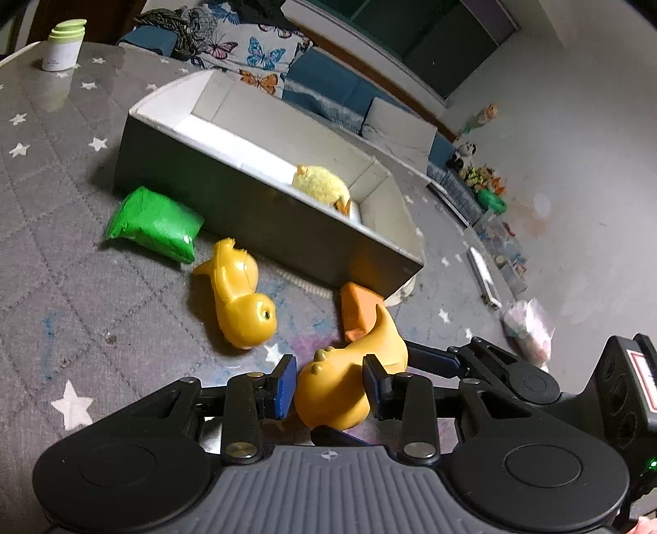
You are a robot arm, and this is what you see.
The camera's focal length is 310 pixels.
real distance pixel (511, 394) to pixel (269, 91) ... 1643 mm.
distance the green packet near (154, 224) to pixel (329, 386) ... 151 mm.
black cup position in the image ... No black cup visible.
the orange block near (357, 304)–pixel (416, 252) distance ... 82 mm.
